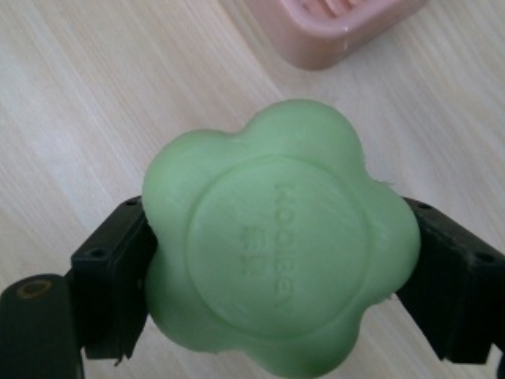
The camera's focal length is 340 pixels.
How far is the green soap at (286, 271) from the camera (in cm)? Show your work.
True size: about 5.8 cm
Edge pixels: (190, 133), (345, 356)
Size in pixels = sqrt((345 - 190)^2 + (356 - 133)^2) = 272 px
Distance from the camera = focal length * true size / size in pixels = 340 * 5.8 / 272 = 7.2 cm
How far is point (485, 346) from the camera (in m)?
0.07
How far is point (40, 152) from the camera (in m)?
0.17
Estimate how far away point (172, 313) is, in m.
0.08
